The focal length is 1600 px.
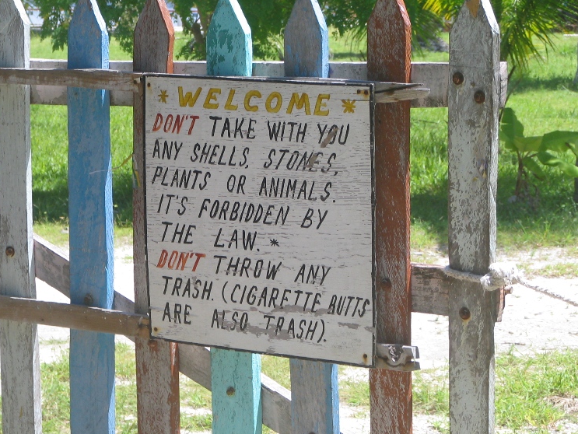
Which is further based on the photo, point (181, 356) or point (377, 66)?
point (181, 356)

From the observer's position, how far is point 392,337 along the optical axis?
14.4ft

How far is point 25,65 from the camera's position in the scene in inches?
201

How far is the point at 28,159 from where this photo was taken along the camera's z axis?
519 centimetres

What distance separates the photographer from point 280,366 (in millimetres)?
8532

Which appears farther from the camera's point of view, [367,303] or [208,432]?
[208,432]

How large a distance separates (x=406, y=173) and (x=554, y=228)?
9623 mm

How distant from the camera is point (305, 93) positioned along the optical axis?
417 cm

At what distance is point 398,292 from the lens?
433cm

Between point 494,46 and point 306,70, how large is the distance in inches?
23.9

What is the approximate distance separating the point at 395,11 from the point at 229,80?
1.67ft

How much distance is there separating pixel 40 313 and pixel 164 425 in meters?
0.55

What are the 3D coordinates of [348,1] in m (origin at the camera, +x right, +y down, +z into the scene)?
(0.61, -2.18, 16.23)

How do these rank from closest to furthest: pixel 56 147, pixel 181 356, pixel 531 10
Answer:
1. pixel 181 356
2. pixel 531 10
3. pixel 56 147

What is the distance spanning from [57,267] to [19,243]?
6.2 inches

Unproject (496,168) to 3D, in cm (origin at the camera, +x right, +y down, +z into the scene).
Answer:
(54, -13, 417)

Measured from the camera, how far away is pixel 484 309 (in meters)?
4.20

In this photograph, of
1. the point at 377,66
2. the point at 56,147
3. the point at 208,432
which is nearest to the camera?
the point at 377,66

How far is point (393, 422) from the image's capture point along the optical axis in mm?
4457

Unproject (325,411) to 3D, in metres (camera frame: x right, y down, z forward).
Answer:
(0.11, 0.56, 4.63)

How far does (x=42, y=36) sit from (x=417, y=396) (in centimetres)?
1026

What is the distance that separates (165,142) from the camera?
4586 millimetres

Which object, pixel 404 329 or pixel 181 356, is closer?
pixel 404 329
